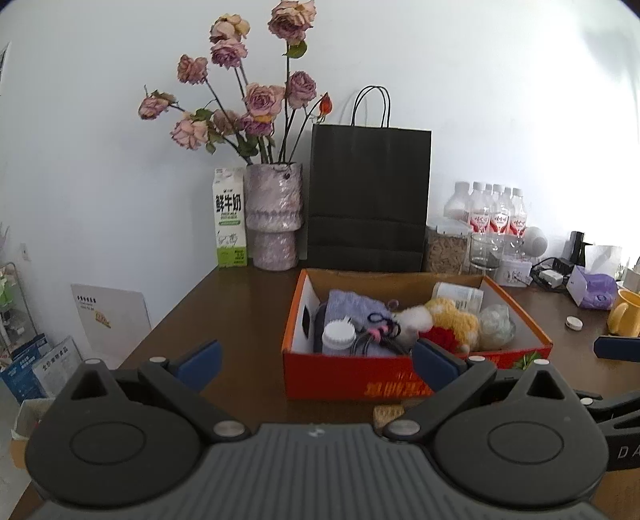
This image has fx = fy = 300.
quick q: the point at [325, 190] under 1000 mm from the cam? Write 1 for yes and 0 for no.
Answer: 1
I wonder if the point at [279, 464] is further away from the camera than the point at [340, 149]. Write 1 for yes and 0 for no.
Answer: 0
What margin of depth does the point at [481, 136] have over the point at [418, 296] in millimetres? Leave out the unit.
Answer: 120
